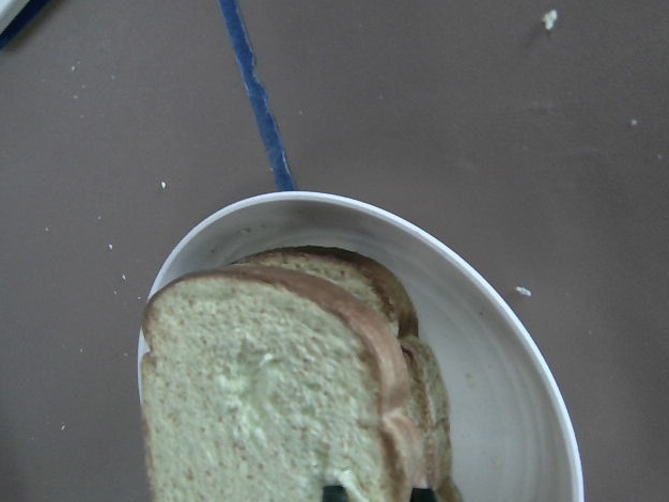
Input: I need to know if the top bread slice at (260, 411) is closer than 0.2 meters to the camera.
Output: Yes
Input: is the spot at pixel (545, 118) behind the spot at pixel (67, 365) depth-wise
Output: No
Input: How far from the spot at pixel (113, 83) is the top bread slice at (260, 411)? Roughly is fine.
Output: 0.20 meters
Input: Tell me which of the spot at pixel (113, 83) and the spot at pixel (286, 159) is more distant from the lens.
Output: The spot at pixel (113, 83)
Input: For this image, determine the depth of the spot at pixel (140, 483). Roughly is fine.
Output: 0.32 meters
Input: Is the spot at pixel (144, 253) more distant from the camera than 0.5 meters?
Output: No
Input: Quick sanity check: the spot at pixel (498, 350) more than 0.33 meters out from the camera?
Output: No
